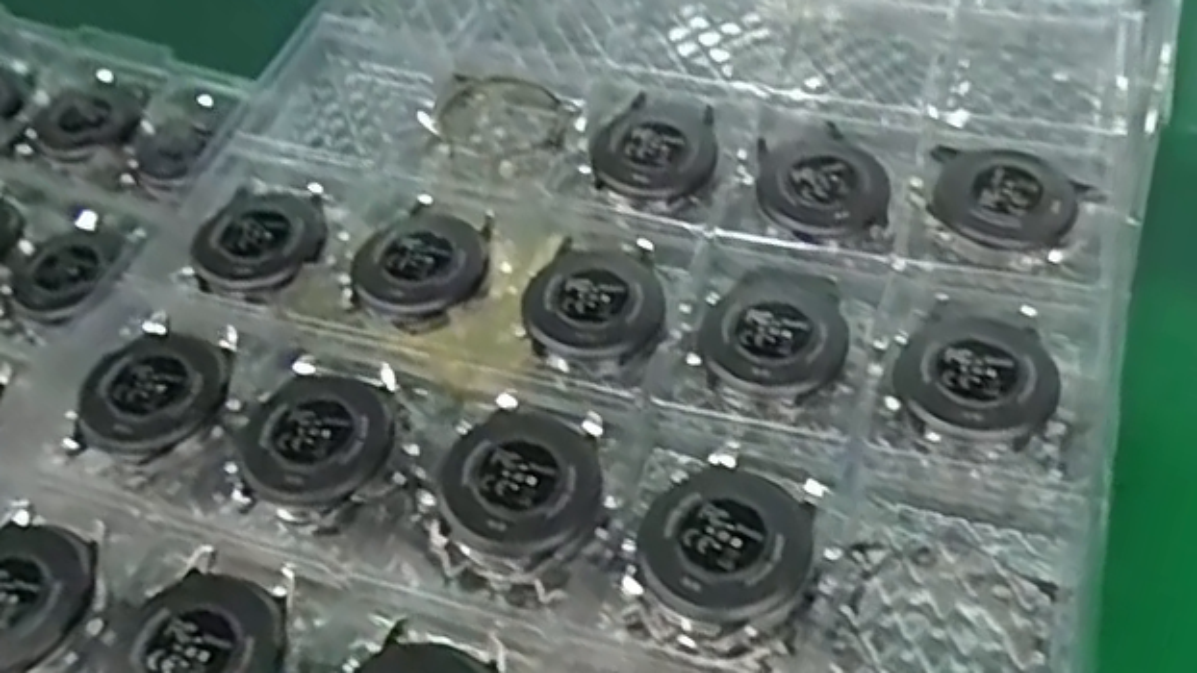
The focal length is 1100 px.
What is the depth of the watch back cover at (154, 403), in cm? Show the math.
Edges: (78, 395), (225, 395)
Physical size ≈ 4.4 cm
Size in the image = 225 − 78 = 147 px
Distance = focal length × physical size ÷ size in the image = 1100 × 4.4 ÷ 147 = 32.9 cm
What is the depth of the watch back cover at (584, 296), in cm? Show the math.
Edges: (521, 302), (666, 302)
Physical size ≈ 4.5 cm
Size in the image = 666 − 521 = 145 px
Distance = focal length × physical size ÷ size in the image = 1100 × 4.5 ÷ 145 = 34.1 cm
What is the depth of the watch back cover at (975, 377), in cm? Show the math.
Edges: (895, 360), (1059, 404)
Physical size ≈ 4.8 cm
Size in the image = √((1059 − 895)² + (404 − 360)²) = 170 px
Distance = focal length × physical size ÷ size in the image = 1100 × 4.8 ÷ 170 = 31.1 cm
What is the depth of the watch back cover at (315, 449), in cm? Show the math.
Edges: (236, 440), (394, 440)
Physical size ≈ 4.5 cm
Size in the image = 394 − 236 = 158 px
Distance = focal length × physical size ÷ size in the image = 1100 × 4.5 ÷ 158 = 31.3 cm
